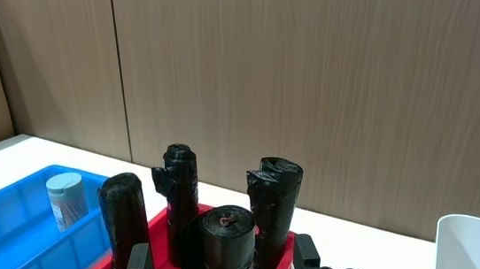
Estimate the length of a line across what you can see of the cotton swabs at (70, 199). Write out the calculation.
Actual span ≈ 4.5 cm
Opposite edges: (52, 204), (84, 197)
Apparent span = √((84 − 52)² + (204 − 197)²) = 33 px
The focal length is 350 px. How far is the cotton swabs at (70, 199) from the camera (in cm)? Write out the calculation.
Depth = focal length × actual span ÷ apparent span = 350 × 4.5 ÷ 33 = 47.7 cm
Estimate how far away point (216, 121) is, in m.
0.611
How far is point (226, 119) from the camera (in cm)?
60.0
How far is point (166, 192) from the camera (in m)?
0.415
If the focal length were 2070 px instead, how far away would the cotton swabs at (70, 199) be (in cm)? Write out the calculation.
Depth = focal length × actual span ÷ apparent span = 2070 × 4.5 ÷ 33 = 282.3 cm
